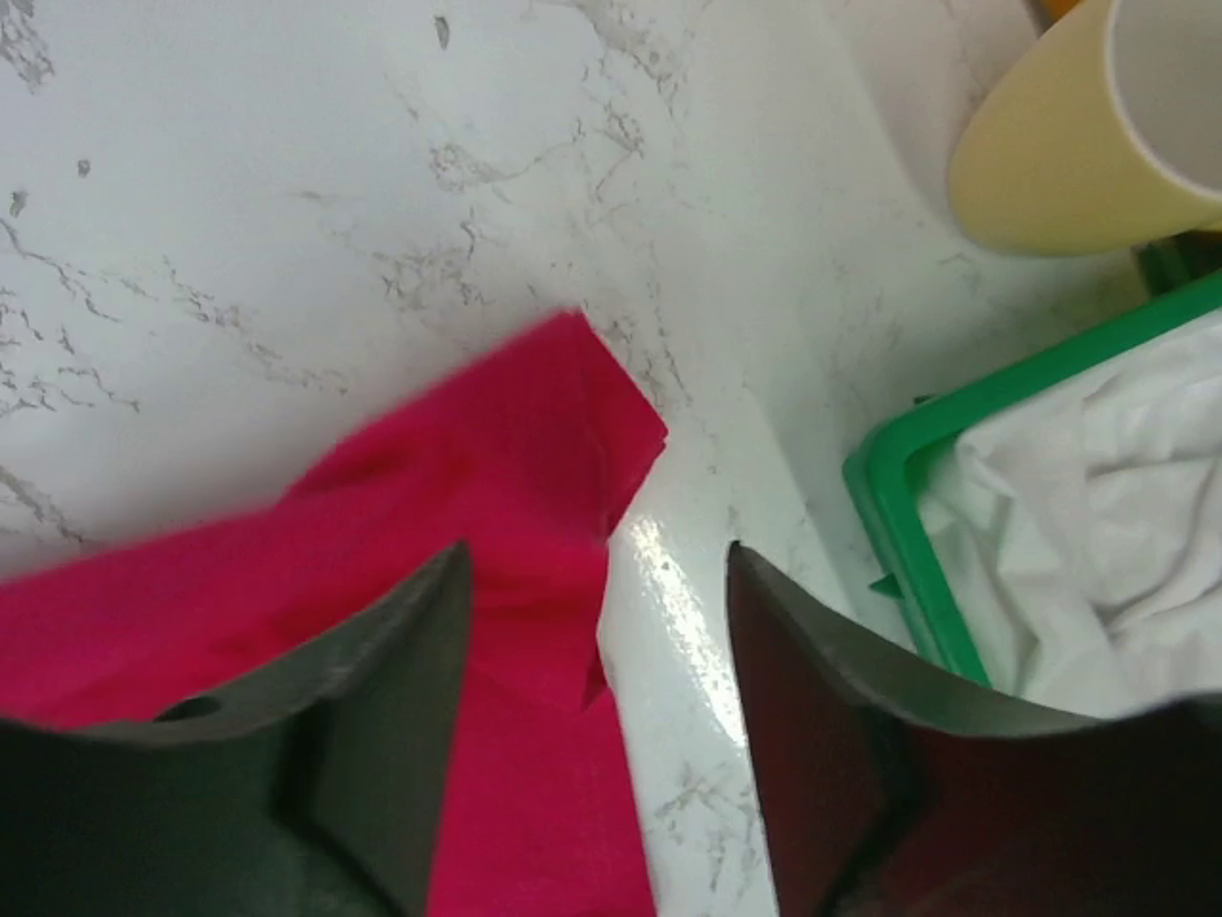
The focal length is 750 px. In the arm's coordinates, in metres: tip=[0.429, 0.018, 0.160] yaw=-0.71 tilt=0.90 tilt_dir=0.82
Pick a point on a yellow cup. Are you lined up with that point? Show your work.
Yellow cup: pixel (1093, 151)
Going straight down, the gripper lands at: (579, 527)
Error right in the picture ≈ 0.146 m
Error up in the picture ≈ 0.112 m
Picture right, in the arm's axes = (cos(yaw), sin(yaw)) = (cos(-0.71), sin(-0.71)) = (0.758, -0.652)
Picture up, in the arm's axes = (-sin(yaw), cos(yaw)) = (0.652, 0.758)
Move = error right · picture right + error up · picture up = 0.146 · (0.758, -0.652) + 0.112 · (0.652, 0.758) = (0.184, -0.010) m
New position = tip + move = (0.429, 0.018) + (0.184, -0.010) = (0.613, 0.008) m
Length of the move = √(0.184² + (-0.010)²) = 0.184 m
Lined up (within 0.02 m)? 0.184 ≥ 0.02, so no
